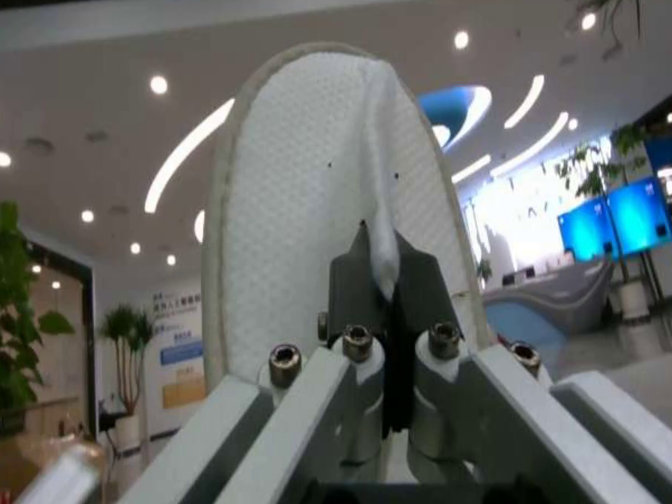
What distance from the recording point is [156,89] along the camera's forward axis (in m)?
3.592

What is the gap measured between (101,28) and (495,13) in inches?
146.10

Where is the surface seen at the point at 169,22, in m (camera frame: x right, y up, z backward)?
(-1.429, 1.477, -3.119)

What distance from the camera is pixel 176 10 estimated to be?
10.310ft

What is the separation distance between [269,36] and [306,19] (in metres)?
0.360

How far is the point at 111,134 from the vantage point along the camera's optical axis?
12.863 feet

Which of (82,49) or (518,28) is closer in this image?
(82,49)

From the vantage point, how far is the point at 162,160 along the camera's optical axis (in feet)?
14.585

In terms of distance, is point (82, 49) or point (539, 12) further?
point (539, 12)

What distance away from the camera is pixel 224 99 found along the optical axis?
3837 mm

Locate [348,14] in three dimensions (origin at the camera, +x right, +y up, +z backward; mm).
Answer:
(120, 1660, -3353)

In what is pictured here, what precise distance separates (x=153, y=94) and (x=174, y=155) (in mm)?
832

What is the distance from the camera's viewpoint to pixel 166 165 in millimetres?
4520

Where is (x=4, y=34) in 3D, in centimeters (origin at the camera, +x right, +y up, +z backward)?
(-265.0, 130.6, -295.8)

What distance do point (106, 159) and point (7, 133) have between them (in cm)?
83.3

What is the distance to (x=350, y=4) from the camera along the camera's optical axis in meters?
3.281

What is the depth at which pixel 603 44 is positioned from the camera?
4.391m

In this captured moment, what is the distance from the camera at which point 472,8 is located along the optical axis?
3.585 metres

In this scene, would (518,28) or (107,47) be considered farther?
(518,28)

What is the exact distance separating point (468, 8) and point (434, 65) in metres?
0.635

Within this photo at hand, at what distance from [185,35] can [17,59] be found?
1.344 metres
